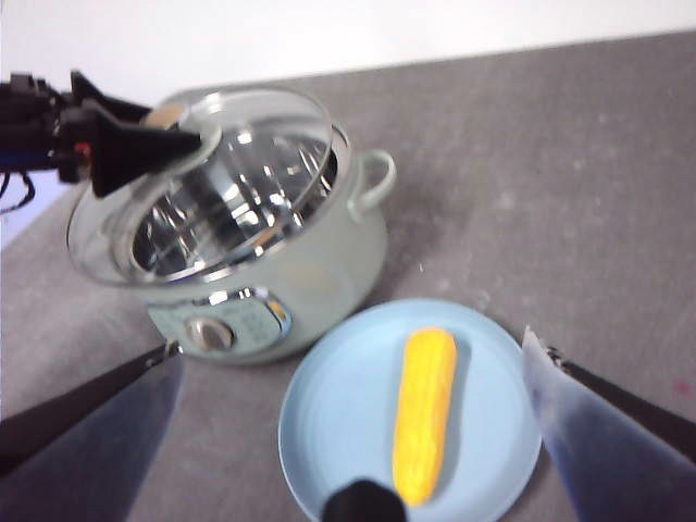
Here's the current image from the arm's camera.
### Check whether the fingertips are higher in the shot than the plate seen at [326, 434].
yes

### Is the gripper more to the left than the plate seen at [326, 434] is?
no

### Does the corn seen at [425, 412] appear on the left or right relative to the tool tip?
right

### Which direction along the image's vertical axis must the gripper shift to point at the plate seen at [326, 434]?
down

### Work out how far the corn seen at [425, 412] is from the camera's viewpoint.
~34.4 cm

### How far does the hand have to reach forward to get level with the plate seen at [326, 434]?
~20.1 cm

